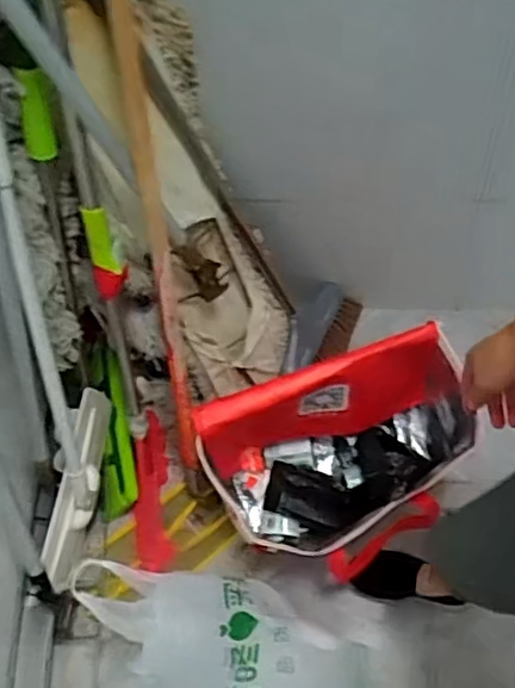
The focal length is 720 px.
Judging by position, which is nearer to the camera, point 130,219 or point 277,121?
point 130,219

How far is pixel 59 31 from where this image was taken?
0.822 m

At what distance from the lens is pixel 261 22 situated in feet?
3.291

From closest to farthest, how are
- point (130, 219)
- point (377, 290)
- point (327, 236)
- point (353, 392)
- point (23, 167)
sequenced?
point (23, 167), point (130, 219), point (353, 392), point (327, 236), point (377, 290)

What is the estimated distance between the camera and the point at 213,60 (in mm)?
1110

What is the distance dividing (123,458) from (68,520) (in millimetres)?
164

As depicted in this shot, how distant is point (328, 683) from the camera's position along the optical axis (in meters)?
1.127

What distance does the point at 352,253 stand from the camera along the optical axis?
4.679 feet

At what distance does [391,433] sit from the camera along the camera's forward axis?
1.388 metres

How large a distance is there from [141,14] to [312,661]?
37.26 inches

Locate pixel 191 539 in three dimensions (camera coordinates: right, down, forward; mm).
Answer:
(-120, 380, 1393)

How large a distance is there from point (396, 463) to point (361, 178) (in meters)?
0.525

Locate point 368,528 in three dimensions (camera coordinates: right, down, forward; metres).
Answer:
(0.179, 0.294, 1.108)

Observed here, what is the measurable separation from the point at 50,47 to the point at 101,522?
885mm

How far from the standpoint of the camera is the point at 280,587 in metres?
1.329

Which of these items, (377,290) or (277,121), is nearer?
(277,121)

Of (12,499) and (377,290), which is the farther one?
(377,290)

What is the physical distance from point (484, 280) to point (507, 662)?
0.784 m

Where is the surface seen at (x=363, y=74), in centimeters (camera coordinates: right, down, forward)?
(16.5, -39.9, 110.5)

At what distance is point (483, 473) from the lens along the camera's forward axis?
4.480 feet

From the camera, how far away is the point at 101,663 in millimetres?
1288

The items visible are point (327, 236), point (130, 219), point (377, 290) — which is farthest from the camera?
point (377, 290)

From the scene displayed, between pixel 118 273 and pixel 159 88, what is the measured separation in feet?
0.810
